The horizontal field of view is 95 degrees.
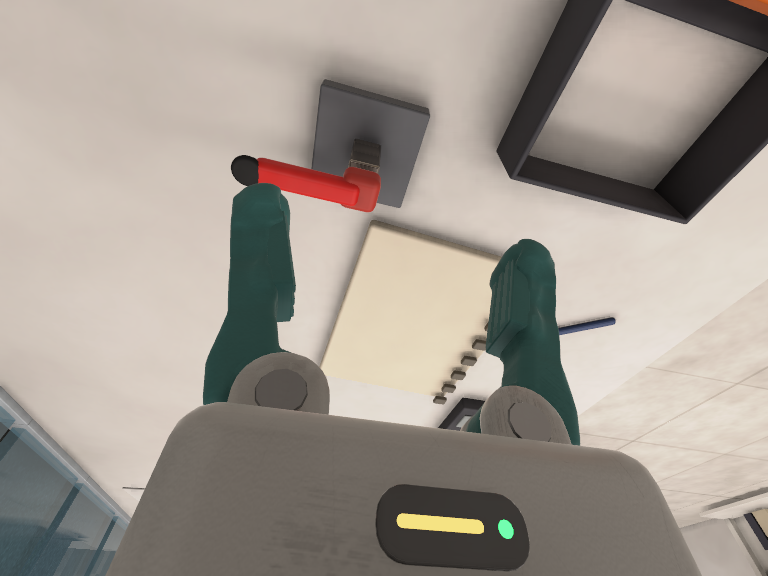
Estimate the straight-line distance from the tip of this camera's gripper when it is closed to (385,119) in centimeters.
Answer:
20.3

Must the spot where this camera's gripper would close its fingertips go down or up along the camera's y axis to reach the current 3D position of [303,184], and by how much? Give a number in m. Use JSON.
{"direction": "up", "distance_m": 0.054}

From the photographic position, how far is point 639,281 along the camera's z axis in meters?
0.42

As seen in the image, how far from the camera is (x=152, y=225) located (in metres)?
0.39

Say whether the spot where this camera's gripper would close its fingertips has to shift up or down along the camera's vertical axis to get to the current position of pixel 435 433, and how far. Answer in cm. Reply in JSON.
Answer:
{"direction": "down", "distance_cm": 3.9}

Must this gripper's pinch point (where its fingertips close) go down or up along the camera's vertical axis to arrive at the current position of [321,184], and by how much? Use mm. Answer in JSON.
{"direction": "up", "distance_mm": 54}

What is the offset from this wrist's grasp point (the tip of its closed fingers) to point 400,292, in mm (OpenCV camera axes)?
(15, 23, 305)

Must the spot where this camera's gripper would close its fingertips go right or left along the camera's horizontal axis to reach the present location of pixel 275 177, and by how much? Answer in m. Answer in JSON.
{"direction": "left", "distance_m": 0.079}

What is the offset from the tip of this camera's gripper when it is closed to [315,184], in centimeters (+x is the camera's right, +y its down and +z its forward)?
(-5.2, -5.4, 12.1)

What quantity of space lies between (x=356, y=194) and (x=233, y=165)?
84 mm

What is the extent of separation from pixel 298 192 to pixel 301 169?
0.02 meters

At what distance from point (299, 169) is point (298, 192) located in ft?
0.05

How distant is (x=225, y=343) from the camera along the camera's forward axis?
2.78 inches

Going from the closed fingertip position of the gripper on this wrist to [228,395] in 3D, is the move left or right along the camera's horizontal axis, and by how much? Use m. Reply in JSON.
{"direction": "left", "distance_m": 0.034}

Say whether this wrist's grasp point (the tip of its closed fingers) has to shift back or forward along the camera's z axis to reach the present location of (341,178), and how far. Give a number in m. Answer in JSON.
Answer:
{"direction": "forward", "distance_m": 0.125}

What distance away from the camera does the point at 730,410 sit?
2.15 meters

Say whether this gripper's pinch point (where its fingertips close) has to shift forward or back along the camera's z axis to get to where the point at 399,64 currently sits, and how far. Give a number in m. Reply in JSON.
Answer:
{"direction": "forward", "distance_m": 0.152}

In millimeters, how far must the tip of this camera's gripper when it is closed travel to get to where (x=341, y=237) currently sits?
277

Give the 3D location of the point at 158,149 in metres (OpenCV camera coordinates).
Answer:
(-0.211, -0.129, 0.326)

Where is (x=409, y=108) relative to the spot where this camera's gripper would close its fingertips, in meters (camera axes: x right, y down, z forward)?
(0.016, -0.127, 0.159)
